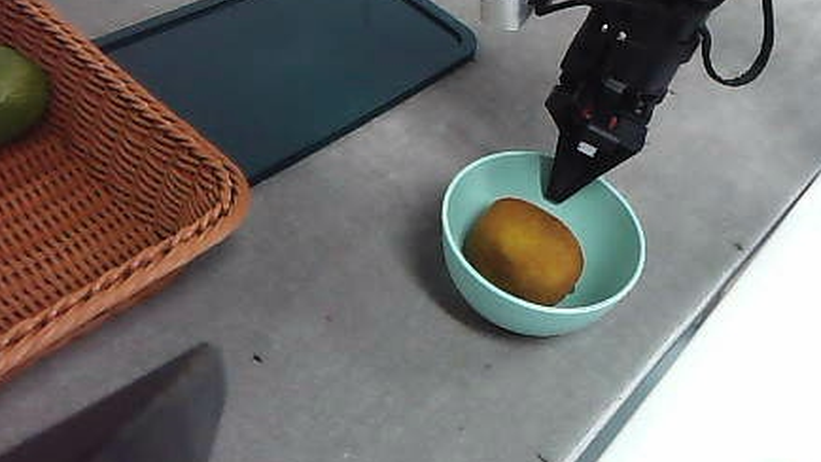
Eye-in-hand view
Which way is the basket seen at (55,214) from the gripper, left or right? left
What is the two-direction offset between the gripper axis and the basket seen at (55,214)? left: 26.7 centimetres / down: 12.5 centimetres
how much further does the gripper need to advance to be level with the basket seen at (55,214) about 32.8 centimetres
